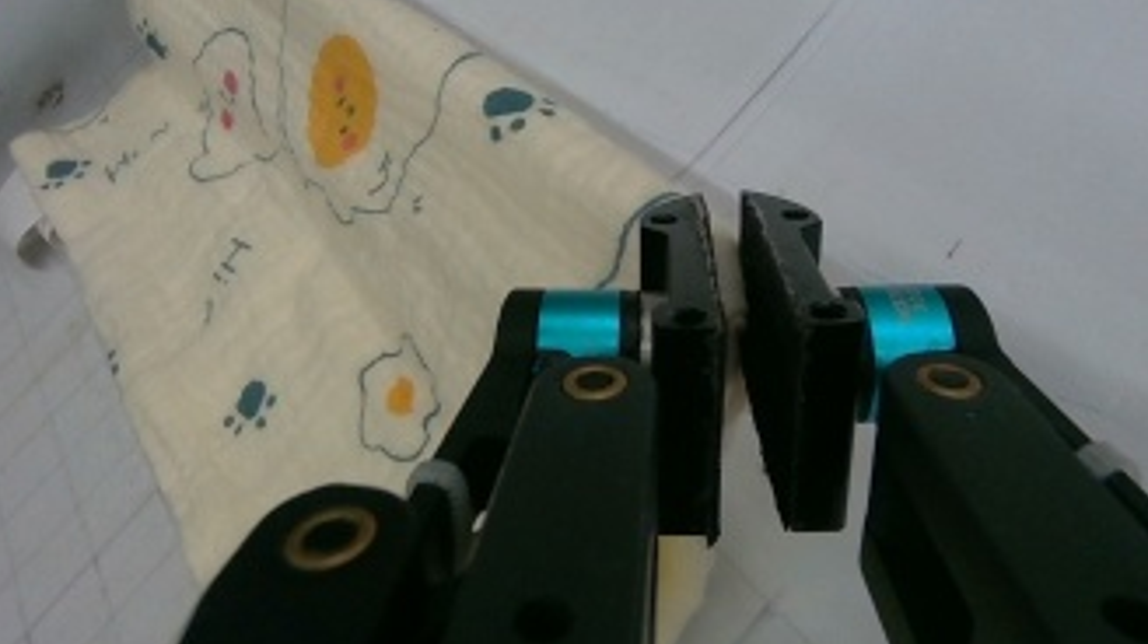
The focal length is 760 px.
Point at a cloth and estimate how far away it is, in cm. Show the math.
Position in the image: (327, 180)
Opposite edges: (154, 469), (433, 20)
Size in the image = sqrt((433 - 154)^2 + (469 - 20)^2) = 529 px
Physical size: about 14.1 cm
Distance = focal length * physical size / size in the image = 760 * 14.1 / 529 = 20.3 cm
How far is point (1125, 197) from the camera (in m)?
0.138
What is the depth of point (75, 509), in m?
0.208
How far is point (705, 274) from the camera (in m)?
0.087
